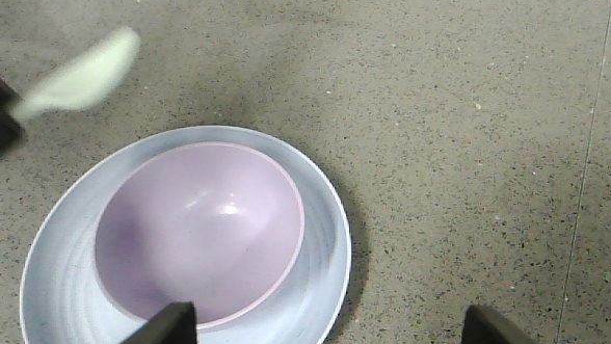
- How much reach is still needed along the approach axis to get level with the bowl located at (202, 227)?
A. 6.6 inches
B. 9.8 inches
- B
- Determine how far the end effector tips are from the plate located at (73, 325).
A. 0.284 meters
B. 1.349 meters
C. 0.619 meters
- A
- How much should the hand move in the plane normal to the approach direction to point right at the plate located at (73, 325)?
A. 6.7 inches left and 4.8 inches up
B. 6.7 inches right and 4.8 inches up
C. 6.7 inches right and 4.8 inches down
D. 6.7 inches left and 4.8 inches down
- D
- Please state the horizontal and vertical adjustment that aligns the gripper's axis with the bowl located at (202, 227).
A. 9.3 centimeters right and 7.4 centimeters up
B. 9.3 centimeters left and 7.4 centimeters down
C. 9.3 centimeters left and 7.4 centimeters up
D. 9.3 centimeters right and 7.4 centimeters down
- B
